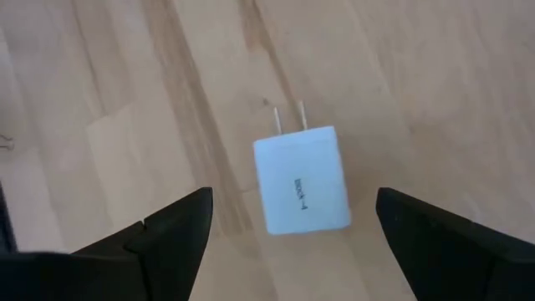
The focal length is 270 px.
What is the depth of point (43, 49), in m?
0.194
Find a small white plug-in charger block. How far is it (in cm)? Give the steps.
Position in the image: (299, 170)
Opposite edges: (257, 176), (341, 162)
Size in the image = √((341 - 257)² + (176 - 162)²) = 85 px
Actual size ≈ 3.7 cm
Depth = focal length × actual size / size in the image = 270 × 3.7 / 85 = 11.8 cm
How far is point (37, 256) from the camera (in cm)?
3.6
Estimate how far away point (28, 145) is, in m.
0.197
